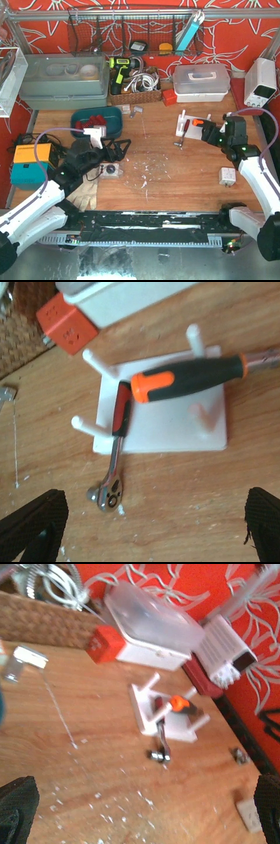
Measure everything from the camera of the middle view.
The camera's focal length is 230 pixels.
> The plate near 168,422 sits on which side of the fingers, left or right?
Right.
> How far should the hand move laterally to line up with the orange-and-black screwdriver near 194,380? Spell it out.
Right thirty-six millimetres.
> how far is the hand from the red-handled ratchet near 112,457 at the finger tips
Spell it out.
One hundred seventy millimetres.
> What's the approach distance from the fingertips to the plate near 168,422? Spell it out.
One hundred fifty-eight millimetres.
